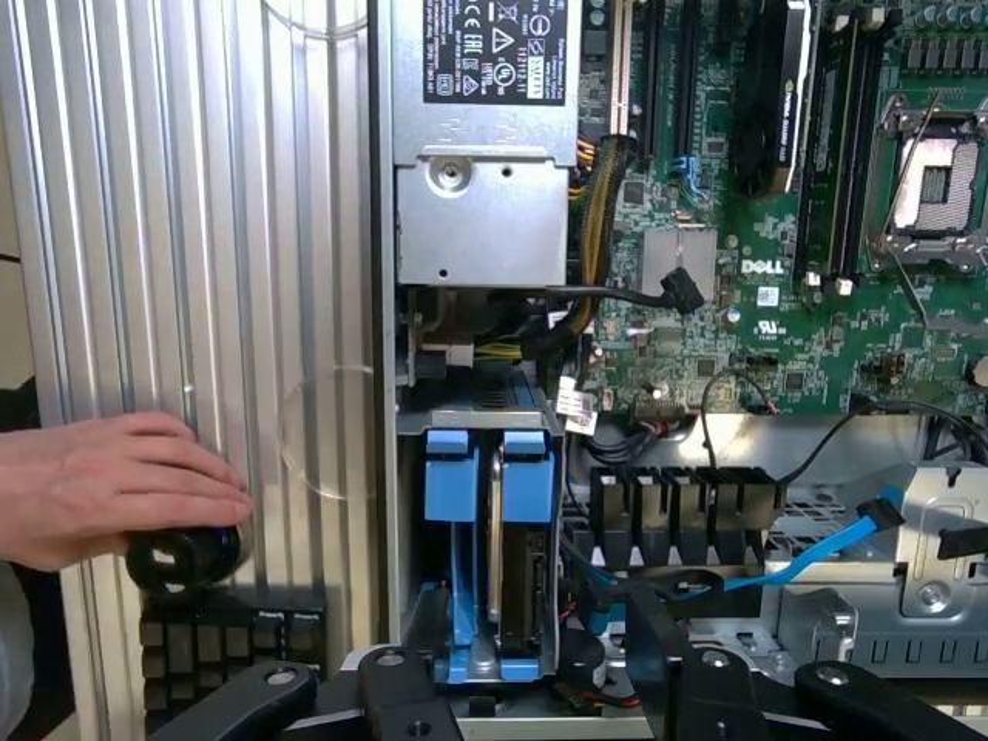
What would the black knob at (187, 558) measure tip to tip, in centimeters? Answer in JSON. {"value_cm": 7.2}
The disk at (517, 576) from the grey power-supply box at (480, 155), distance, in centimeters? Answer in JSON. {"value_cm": 17.5}
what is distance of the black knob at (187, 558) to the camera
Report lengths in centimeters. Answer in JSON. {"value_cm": 37.5}
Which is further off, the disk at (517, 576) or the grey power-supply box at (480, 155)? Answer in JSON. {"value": "disk"}
